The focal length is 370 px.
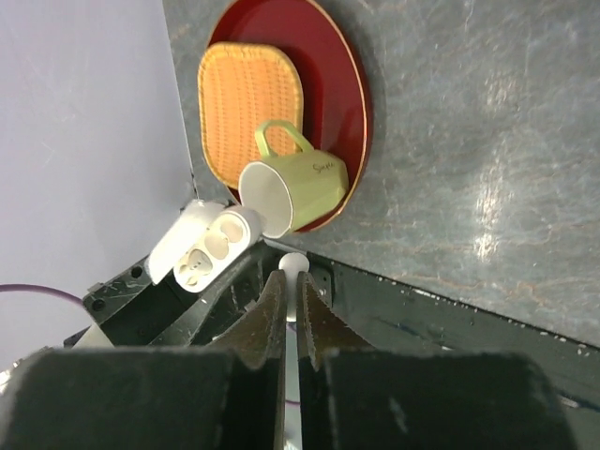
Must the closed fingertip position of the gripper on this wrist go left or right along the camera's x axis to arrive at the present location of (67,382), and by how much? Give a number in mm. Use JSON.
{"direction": "left", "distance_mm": 19}

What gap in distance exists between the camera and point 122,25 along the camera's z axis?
2.040ft

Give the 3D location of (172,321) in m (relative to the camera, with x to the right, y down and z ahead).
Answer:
(-0.086, 0.065, 0.250)

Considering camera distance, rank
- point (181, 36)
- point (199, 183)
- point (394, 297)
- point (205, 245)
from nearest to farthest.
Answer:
point (205, 245)
point (394, 297)
point (181, 36)
point (199, 183)

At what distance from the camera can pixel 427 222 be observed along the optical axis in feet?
1.272

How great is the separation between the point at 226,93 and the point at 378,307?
36.1cm

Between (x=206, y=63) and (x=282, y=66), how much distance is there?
14.5 cm

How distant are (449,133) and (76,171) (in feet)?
1.935

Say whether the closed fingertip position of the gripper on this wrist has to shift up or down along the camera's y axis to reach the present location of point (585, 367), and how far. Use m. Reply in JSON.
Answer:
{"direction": "down", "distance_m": 0.106}

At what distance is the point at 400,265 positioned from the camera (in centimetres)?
42.9

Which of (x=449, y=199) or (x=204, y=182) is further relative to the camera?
(x=204, y=182)

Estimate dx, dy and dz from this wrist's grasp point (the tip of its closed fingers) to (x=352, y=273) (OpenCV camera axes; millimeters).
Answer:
(73, 42, 337)

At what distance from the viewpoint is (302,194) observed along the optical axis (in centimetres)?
36.1

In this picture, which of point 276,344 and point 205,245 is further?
point 205,245

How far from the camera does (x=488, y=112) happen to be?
0.314 m

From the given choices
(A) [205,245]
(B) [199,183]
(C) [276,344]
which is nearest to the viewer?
(C) [276,344]

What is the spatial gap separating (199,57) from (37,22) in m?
0.240

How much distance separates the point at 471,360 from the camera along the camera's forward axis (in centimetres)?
3.4

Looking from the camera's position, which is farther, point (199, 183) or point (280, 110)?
point (199, 183)

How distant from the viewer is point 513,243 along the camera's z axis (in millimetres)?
334

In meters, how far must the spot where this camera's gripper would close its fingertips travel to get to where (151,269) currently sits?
0.107

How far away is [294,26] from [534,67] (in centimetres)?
26.0

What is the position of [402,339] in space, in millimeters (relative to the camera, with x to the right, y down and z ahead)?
(131, 143, 457)

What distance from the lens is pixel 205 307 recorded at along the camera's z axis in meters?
0.227

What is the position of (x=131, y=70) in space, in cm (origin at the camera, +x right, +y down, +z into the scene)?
(-29.7, -27.6, 64.8)

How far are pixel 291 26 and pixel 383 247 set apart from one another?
28.3 centimetres

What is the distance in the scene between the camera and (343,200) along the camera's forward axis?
42.8 cm
